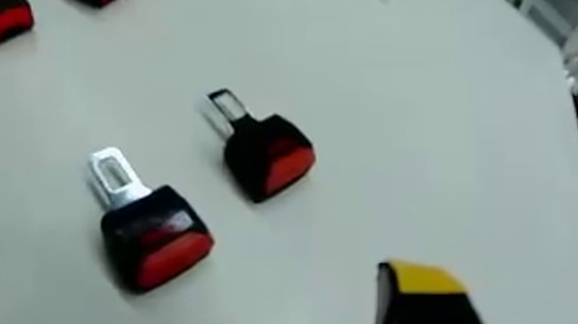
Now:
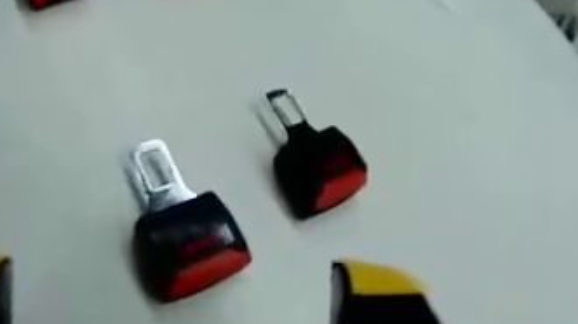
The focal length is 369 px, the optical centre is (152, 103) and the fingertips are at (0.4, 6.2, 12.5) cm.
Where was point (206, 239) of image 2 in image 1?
[168, 229]
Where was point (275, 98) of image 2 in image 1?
[218, 97]
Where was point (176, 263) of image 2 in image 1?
[142, 254]
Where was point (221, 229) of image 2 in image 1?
[181, 217]
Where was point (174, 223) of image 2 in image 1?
[137, 218]
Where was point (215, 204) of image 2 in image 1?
[172, 196]
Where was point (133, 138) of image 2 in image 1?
[89, 149]
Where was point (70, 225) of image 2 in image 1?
[39, 230]
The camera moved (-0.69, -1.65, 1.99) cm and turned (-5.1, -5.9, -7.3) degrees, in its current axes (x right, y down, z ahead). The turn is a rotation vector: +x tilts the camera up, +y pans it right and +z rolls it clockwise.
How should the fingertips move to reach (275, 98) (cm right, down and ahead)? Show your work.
Same point in image 1: (218, 97)
Lens distortion: small
Without the rotation = (218, 97) rotated by (5.1, 5.9, 7.3) degrees = (261, 75)
Disparity in y = 75 - 98 = -23 px
Pixels from centre = 75 - 103 = -28 px
Depth = (focal length × move down - pixels from centre × move ahead) / disparity = (369 × (-1.65) - (-28) × 1.99) / (-23) = (-608.85 - (-55.72)) / (-23) = -553.13 / (-23) = 24.0 cm
Right of the camera ≈ 8.4 cm
Down from the camera ≈ -0.4 cm
Offset = (right, down, depth) - fingertips = (8.4, -0.4, 24.0) - (0.4, 6.2, 12.5) = (8.0, -6.6, 11.5) cm
If I closed now, would that point be between the fingertips? no
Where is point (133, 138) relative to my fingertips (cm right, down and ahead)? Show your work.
Same point in image 1: (89, 149)
Lens distortion: small
Without the rotation = (89, 149) rotated by (5.1, 5.9, 7.3) degrees = (125, 110)
Disparity in y = 110 - 138 = -28 px
Pixels from centre = 110 - 103 = 7 px
Depth = (focal length × move down - pixels from centre × move ahead) / disparity = (369 × (-1.65) - 7 × 1.99) / (-28) = (-608.85 - 13.93) / (-28) = -622.78 / (-28) = 22.2 cm
Right of the camera = (x - centre x) × depth / focal length = (133 - 152) × 22.2 / 369 = -1.1 cm
Down from the camera = (y - centre y) × depth / focal length = (138 - 103) × 22.2 / 369 = 2.1 cm
Offset = (right, down, depth) - fingertips = (-1.1, 2.1, 22.2) - (0.4, 6.2, 12.5) = (-1.5, -4.1, 9.7) cm
If I closed now, would that point be between the fingertips? no
